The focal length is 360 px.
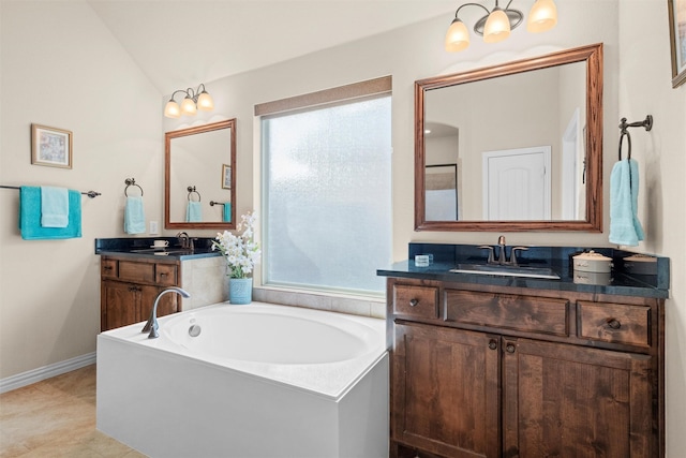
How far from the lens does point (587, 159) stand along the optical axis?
6.03 feet

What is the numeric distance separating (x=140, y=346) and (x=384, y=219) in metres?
1.61

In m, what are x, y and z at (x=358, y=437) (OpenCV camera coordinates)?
(0.06, 0.83, 1.45)

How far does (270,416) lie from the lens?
1.42m

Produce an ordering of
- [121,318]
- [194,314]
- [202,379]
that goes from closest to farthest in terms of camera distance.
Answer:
[202,379] → [194,314] → [121,318]

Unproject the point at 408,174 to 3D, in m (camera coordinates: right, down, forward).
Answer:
(0.42, -0.35, 2.29)

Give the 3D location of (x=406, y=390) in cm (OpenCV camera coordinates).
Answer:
(30, 76, 169)

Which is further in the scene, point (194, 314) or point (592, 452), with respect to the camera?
point (194, 314)

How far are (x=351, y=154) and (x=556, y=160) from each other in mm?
1298

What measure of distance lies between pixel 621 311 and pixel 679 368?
22cm

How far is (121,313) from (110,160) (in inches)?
51.5

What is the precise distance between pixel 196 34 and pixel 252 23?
0.54 m

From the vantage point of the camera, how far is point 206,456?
5.21ft

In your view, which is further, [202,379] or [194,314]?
[194,314]

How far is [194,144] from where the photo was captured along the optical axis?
328cm

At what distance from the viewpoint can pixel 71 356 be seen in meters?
2.90

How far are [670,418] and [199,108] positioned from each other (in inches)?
132

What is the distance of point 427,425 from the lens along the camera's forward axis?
5.41 feet

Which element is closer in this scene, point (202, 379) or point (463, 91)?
point (202, 379)

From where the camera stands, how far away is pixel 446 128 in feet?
7.14

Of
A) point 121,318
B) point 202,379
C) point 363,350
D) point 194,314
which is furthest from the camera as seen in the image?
point 121,318

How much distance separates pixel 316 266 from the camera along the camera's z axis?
9.12ft

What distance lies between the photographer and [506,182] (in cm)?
201
